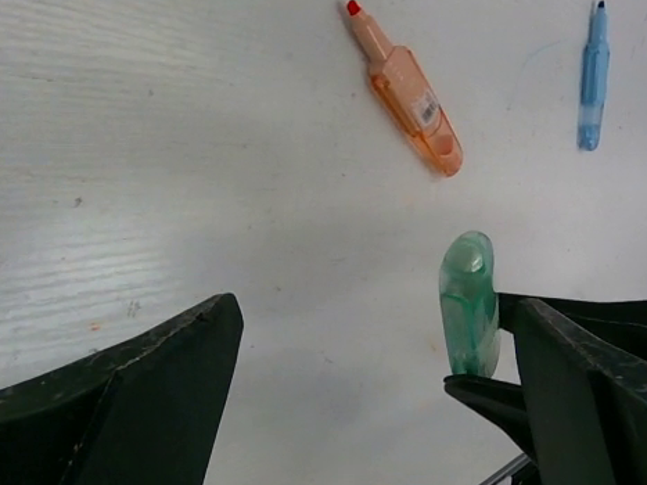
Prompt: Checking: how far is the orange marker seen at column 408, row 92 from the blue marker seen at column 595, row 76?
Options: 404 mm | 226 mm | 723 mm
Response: 226 mm

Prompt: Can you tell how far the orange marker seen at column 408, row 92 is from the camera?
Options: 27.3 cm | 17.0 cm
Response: 27.3 cm

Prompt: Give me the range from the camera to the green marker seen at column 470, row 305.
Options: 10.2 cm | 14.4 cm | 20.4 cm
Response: 14.4 cm

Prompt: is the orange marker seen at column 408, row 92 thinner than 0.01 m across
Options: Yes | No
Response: No

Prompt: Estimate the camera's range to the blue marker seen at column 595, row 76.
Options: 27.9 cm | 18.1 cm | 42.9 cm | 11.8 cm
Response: 42.9 cm

